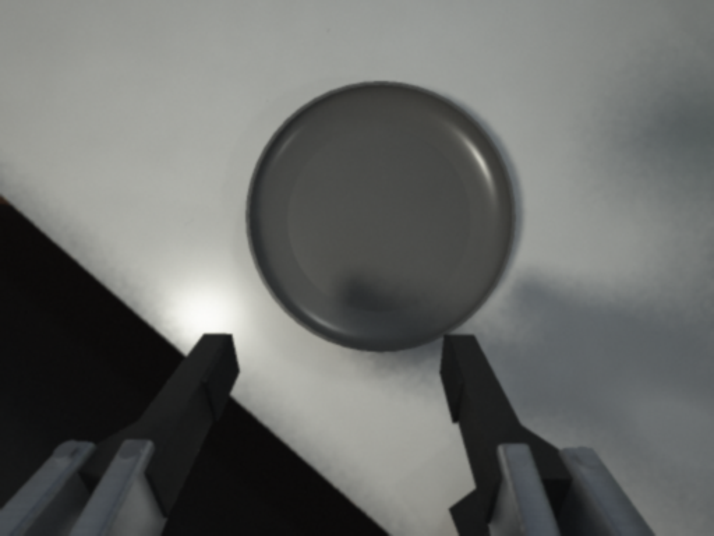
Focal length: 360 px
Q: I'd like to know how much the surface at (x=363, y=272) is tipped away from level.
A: 0°.
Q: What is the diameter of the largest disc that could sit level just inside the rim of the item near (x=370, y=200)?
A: 142 mm.
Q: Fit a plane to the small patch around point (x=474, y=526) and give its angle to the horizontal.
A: 90°.
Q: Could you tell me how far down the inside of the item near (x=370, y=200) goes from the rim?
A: 13 mm.
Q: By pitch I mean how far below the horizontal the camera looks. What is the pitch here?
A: 89°.
